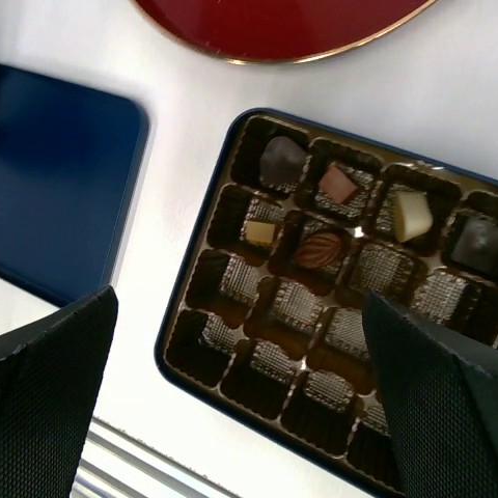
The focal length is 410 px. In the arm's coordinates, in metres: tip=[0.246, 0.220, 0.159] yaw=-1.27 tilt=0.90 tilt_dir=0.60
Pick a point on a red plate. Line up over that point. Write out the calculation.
Red plate: at (236, 30)
Spot straight below the gripper: (305, 271)
Error right in the image ≈ -0.054 m
Error up in the image ≈ 0.169 m
Image right, in the arm's axes = (cos(yaw), sin(yaw)) = (cos(-1.27), sin(-1.27)) = (0.296, -0.955)
Image up, in the arm's axes = (-sin(yaw), cos(yaw)) = (0.955, 0.296)
Move = error right × image right + error up × image up = -0.054 × (0.296, -0.955) + 0.169 × (0.955, 0.296) = (0.145, 0.102) m
New position = tip + move = (0.246, 0.220) + (0.145, 0.102) = (0.391, 0.322) m
Length of the move = √(0.145² + 0.102²) = 0.177 m
Lined up before moving (within 0.02 m)? 0.177 ≥ 0.02, so no
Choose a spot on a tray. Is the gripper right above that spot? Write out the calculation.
Tray: at (260, 337)
Spot straight below the gripper: (305, 271)
Error right in the image ≈ -0.024 m
Error up in the image ≈ -0.042 m
Image right, in the arm's axes = (cos(yaw), sin(yaw)) = (cos(-1.27), sin(-1.27)) = (0.296, -0.955)
Image up, in the arm's axes = (-sin(yaw), cos(yaw)) = (0.955, 0.296)
Move = error right × image right + error up × image up = -0.024 × (0.296, -0.955) + (-0.042) × (0.955, 0.296) = (-0.047, 0.010) m
New position = tip + move = (0.246, 0.220) + (-0.047, 0.010) = (0.199, 0.230) m
Length of the move = √((-0.047)² + 0.010²) = 0.048 m
Lined up (within 0.02 m)? 0.048 ≥ 0.02, so no
